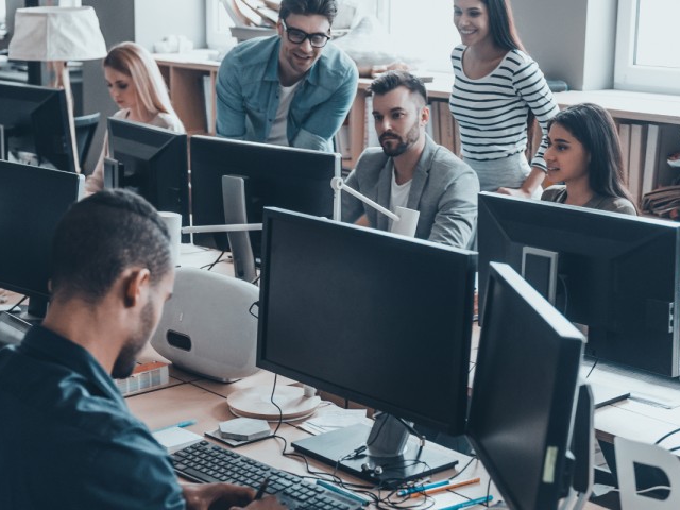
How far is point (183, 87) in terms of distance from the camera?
539 cm

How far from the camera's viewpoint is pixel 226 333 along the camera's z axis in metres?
2.33

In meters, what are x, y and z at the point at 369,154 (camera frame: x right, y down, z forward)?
(0.09, -0.31, 3.29)

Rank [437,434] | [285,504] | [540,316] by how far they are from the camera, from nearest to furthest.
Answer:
[540,316] < [285,504] < [437,434]

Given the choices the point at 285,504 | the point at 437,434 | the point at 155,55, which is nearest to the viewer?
the point at 285,504

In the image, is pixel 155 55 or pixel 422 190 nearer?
pixel 422 190

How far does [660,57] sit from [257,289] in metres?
2.51

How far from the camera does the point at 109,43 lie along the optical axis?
575 cm

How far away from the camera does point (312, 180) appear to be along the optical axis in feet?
8.58

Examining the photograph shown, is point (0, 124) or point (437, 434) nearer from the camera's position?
point (437, 434)

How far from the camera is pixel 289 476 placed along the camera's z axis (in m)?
1.89

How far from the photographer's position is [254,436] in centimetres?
209

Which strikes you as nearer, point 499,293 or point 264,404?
point 499,293

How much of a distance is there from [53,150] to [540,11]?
75.1 inches

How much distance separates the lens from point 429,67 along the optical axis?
16.1 feet

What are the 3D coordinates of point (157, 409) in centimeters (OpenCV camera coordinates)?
(-38, 32, 224)

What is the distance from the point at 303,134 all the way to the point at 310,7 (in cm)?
47

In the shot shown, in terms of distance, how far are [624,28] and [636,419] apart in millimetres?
2364

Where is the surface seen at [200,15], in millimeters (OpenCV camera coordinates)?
(-772, -1324, 5904)

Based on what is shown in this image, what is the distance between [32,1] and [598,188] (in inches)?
152

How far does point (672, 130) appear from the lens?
12.2 ft

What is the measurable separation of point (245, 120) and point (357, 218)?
2.19 ft

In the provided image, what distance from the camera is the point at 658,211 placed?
3725 millimetres
